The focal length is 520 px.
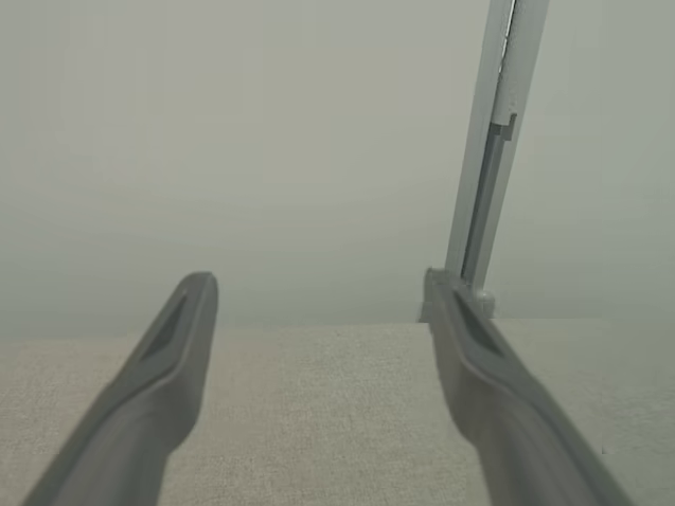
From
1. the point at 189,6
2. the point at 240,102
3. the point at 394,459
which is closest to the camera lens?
the point at 394,459

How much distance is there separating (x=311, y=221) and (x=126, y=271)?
0.784 ft

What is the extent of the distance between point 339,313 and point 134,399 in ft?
2.19

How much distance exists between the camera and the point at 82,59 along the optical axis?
21.14 inches

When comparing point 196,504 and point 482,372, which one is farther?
point 196,504

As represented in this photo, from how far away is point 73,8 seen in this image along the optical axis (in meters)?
0.52

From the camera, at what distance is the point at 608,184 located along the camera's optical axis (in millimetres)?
738

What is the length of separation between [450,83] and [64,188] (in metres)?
0.47

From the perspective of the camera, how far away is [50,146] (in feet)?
1.85

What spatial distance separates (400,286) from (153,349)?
0.67m

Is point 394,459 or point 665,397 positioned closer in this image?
point 394,459

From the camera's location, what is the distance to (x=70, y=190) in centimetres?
58.8

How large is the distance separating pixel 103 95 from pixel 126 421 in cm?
56.9

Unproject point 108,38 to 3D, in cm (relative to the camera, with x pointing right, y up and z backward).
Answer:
(-24.0, 22.5, -53.5)

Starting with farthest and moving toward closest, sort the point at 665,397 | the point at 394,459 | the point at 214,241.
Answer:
the point at 214,241, the point at 665,397, the point at 394,459

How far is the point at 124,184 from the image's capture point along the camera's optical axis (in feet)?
1.97

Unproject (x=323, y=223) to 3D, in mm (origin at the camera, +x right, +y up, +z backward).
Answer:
(-18, 37, -676)

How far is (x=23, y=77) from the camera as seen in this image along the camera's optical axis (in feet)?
1.74

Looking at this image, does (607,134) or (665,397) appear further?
(607,134)

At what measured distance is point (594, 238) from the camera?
77.4cm

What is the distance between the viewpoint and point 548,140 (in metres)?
0.70

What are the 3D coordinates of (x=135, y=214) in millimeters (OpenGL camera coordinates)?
(-242, 46, -616)

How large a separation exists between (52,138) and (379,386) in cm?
45.3
